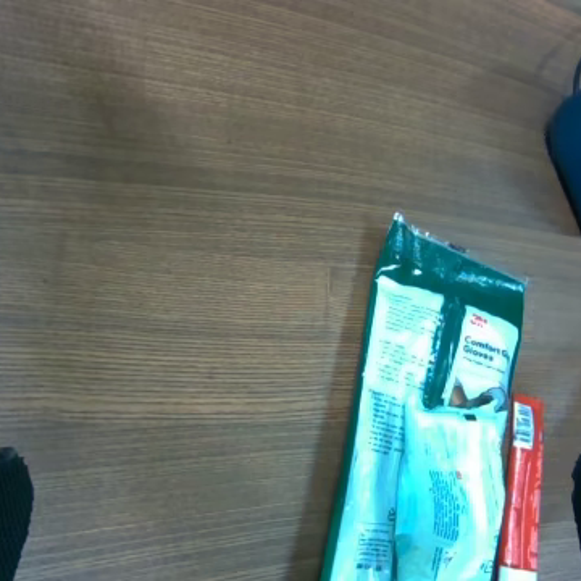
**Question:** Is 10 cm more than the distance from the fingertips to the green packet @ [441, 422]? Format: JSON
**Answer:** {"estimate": false}

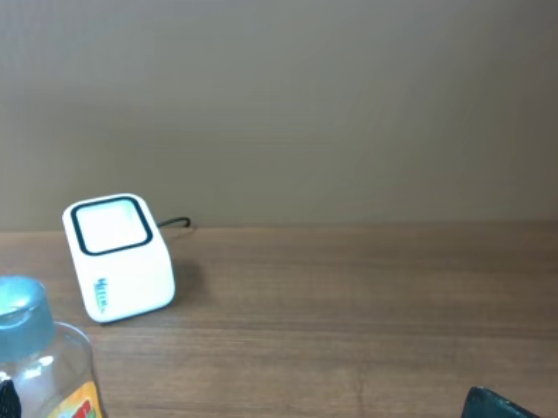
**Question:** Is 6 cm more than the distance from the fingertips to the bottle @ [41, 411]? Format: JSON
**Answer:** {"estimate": false}

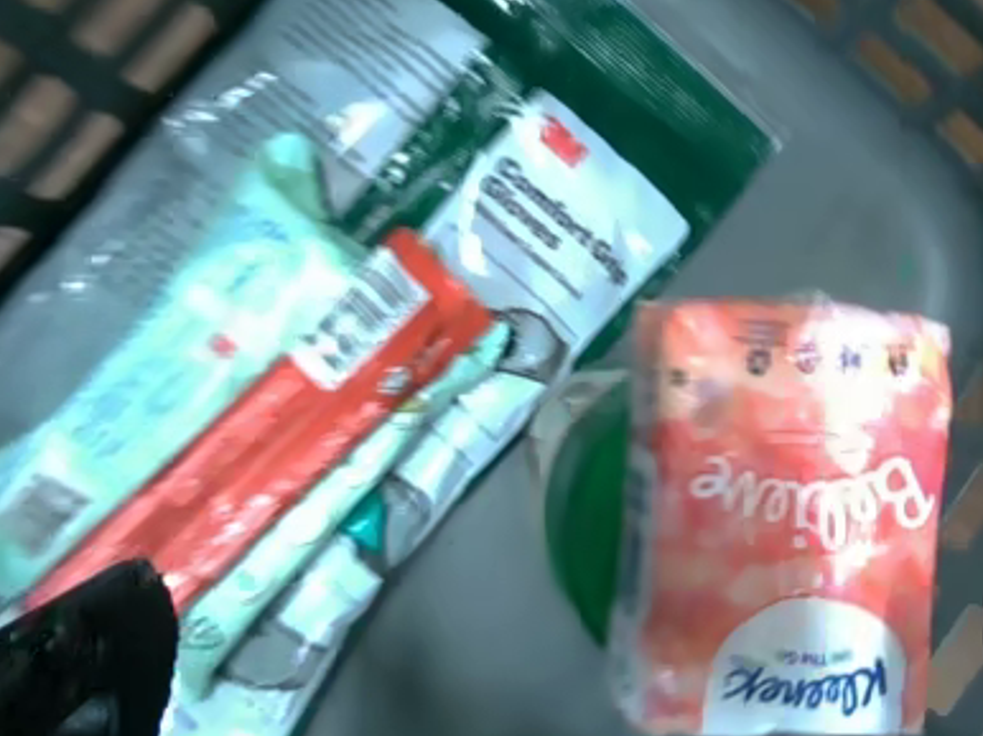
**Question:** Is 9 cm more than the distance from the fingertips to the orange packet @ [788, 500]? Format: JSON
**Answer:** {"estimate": true}

